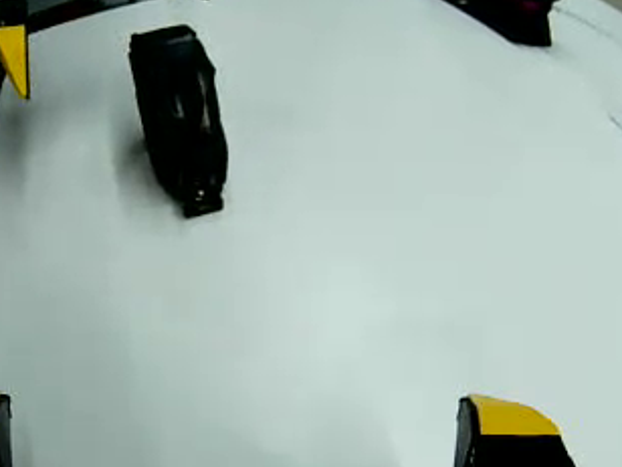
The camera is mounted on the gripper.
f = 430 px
Estimate how far the spot at (255, 116) lies from the spot at (285, 399) in the physical scene.
approximately 20.4 cm
The spot at (372, 275) is how far from the camera?
approximately 22.0 cm
what is distance between the spot at (372, 275) and the spot at (495, 189)
approximately 11.6 cm
Estimate the real-world distance between the spot at (132, 128) and the spot at (104, 449).
approximately 22.3 cm
Identify the one closer to the camera: the spot at (104, 449) or the spot at (255, 116).
the spot at (104, 449)
Depth estimate for the spot at (132, 128), please.
approximately 28.5 cm
For this image, determine the depth of the spot at (285, 399).
approximately 17.6 cm
how far away is the spot at (267, 132) from the camera in this shot
approximately 29.0 cm
